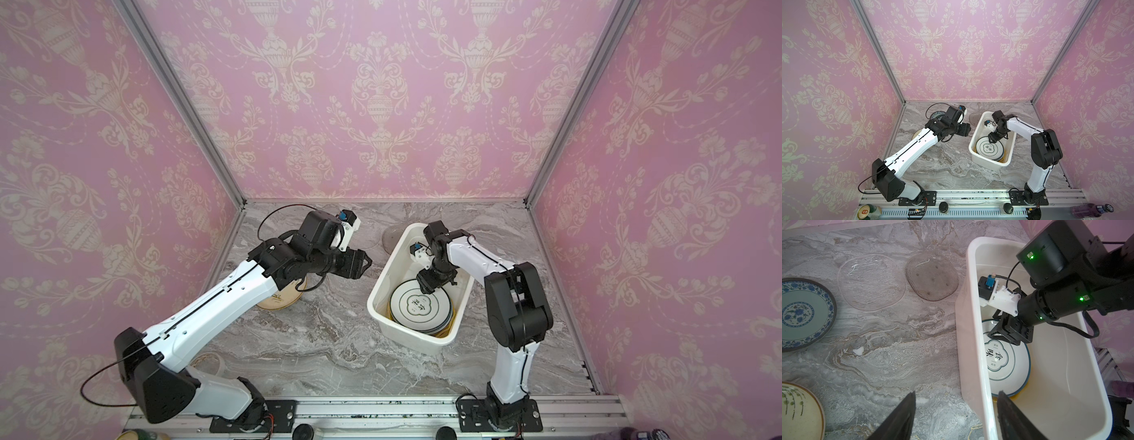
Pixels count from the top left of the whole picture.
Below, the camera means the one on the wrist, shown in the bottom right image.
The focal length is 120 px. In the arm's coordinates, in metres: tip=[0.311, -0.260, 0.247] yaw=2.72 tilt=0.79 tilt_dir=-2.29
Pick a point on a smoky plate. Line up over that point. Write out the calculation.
Smoky plate: pixel (932, 277)
Going straight down, the gripper lands at: (931, 375)
Offset right in the picture ≈ -0.009 m
Offset up in the picture ≈ 0.265 m
Picture right, in the arm's axes = (cos(yaw), sin(yaw)) = (cos(2.72), sin(2.72)) = (-0.912, 0.409)
Picture up, in the arm's axes = (-sin(yaw), cos(yaw)) = (-0.409, -0.912)
Move = offset right * picture right + offset up * picture up = -0.009 * (-0.912, 0.409) + 0.265 * (-0.409, -0.912) = (-0.100, -0.245) m
New position = tip + move = (0.311, -0.260) + (-0.100, -0.245) = (0.211, -0.505) m
Distance to move = sqrt((-0.100)^2 + (-0.245)^2) = 0.265 m
Lined up already (within 0.02 m)? 0.265 >= 0.02, so no
